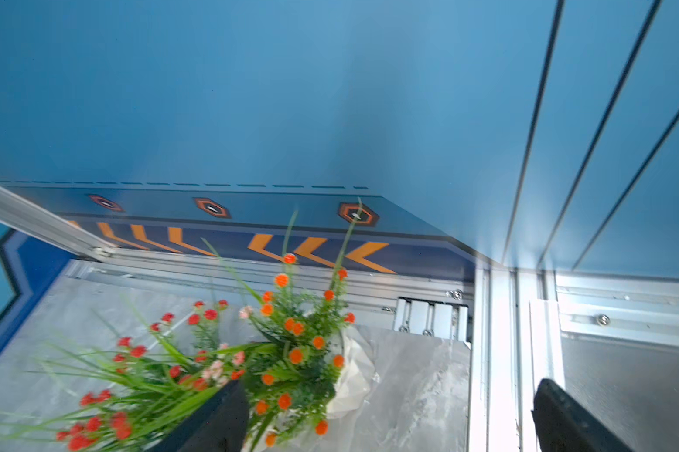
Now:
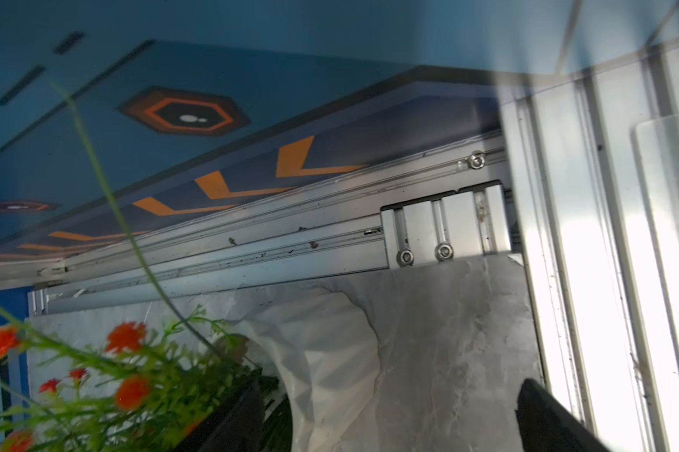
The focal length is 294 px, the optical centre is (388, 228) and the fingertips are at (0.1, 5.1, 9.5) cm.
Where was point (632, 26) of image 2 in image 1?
[531, 257]
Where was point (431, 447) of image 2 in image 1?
out of view
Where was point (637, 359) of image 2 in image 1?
[518, 423]
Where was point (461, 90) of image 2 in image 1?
[462, 253]
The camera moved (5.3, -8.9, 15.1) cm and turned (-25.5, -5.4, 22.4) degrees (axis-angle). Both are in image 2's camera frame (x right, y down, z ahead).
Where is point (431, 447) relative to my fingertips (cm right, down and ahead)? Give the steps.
Match in image 1: out of view, so can't triangulate
Depth ≈ 19.8 cm
Right of the camera ≈ 2.9 cm
Down from the camera ≈ 13.8 cm
Offset = (right, down, depth) − fingertips = (2.9, 13.8, 19.8) − (0.1, 5.1, 9.5) = (2.8, 8.7, 10.3) cm
Between the fingers? no
